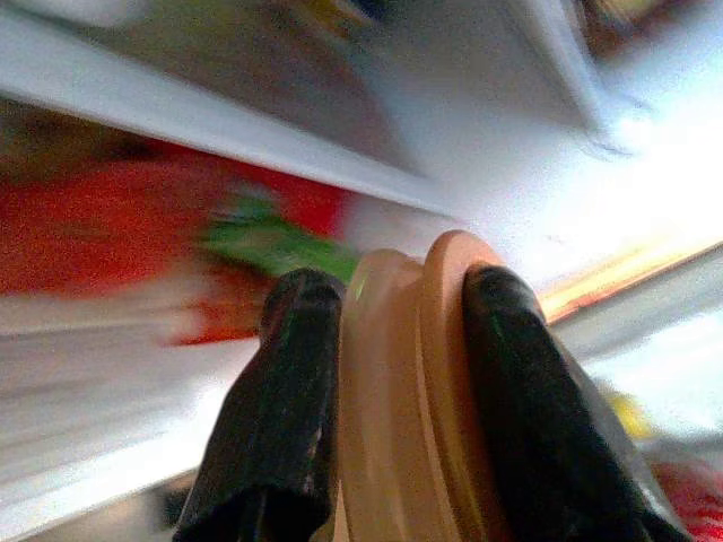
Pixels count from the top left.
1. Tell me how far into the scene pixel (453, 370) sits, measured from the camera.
I'd say 7.0 centimeters.
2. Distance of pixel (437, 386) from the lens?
Pixel (437, 386) sits about 6.9 centimeters away.
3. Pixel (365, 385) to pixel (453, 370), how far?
I'd say 1.4 centimeters.
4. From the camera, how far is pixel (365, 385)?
7.4 centimeters, roughly.
